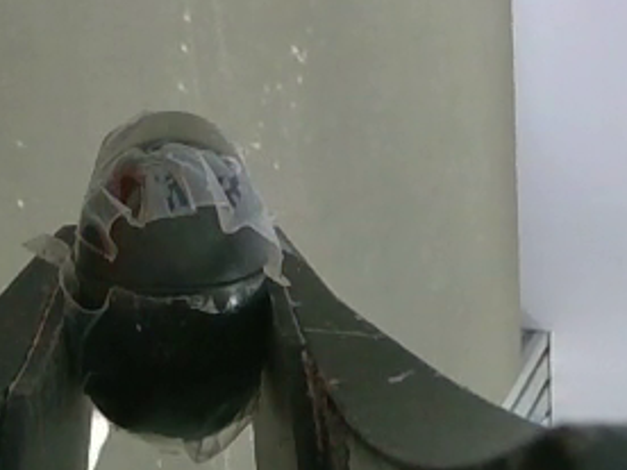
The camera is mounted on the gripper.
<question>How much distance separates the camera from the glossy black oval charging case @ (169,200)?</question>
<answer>It's roughly 11.1 centimetres from the lens.</answer>
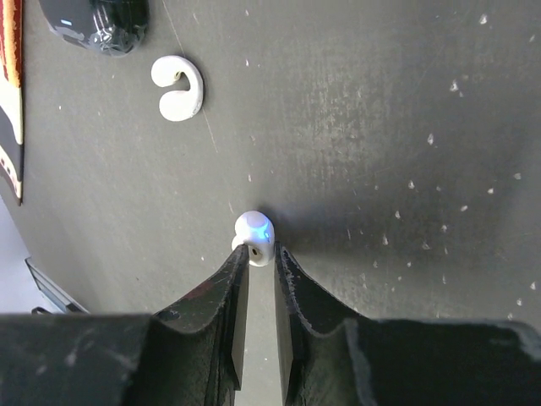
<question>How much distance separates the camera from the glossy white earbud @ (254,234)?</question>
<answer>It's roughly 14.3 centimetres from the lens.</answer>
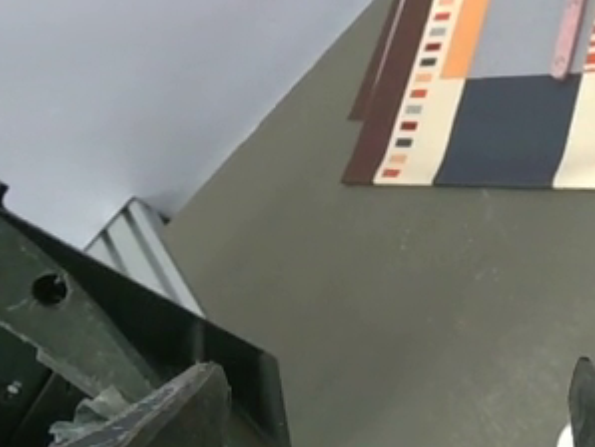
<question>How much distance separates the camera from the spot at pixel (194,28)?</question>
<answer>It's roughly 69.3 centimetres from the lens.</answer>
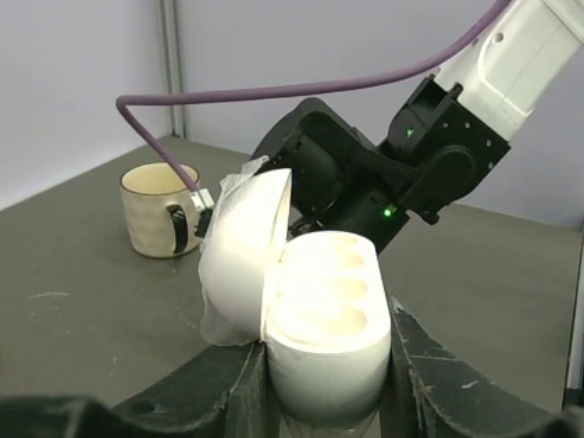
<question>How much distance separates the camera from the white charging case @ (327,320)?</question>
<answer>It's roughly 10.3 centimetres from the lens.</answer>
